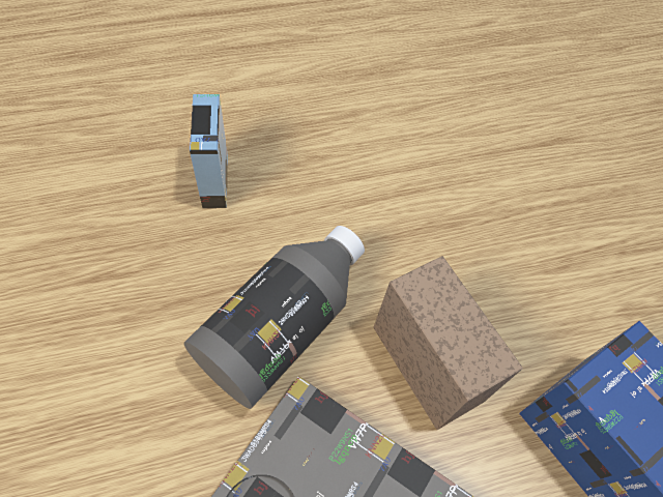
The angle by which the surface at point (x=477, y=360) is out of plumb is 90°.
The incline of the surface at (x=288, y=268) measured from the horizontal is 16°.
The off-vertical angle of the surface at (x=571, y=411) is 0°.
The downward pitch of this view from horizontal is 61°.
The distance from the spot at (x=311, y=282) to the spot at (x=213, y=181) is 12.8 cm.
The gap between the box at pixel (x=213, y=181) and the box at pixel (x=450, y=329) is 16.3 cm.
